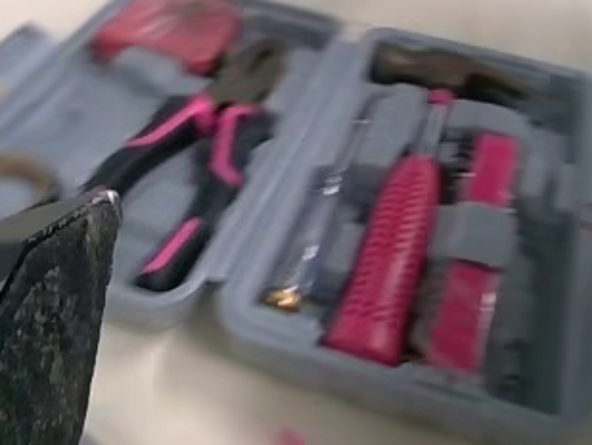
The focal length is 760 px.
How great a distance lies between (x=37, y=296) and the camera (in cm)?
7.5

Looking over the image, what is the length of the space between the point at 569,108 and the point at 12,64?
0.252 metres

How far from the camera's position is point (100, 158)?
29.7 cm

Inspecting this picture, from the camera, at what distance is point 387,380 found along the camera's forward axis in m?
0.226

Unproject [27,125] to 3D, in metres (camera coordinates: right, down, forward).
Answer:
(-0.110, -0.040, 0.308)

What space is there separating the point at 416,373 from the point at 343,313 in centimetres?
3.1

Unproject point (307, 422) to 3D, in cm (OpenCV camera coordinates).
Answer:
(0.4, 6.0, 23.5)

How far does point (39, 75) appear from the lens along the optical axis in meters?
0.323

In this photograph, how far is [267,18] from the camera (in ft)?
1.219

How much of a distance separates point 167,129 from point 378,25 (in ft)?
0.505

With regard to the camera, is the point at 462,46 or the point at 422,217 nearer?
the point at 422,217

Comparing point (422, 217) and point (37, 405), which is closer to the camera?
point (37, 405)

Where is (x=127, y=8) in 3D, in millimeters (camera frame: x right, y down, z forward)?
(-83, -106, 365)

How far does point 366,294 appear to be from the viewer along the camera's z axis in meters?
0.250

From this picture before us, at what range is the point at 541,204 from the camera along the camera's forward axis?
294 millimetres

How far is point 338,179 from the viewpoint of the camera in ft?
0.974

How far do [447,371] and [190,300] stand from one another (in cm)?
8.4

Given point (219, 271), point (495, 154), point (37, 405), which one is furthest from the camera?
point (495, 154)

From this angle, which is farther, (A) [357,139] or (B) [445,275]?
(A) [357,139]

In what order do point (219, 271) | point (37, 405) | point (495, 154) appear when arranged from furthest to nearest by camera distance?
point (495, 154), point (219, 271), point (37, 405)

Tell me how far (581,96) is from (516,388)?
0.160 metres

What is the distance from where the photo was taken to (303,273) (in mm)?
263

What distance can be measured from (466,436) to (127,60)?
217mm
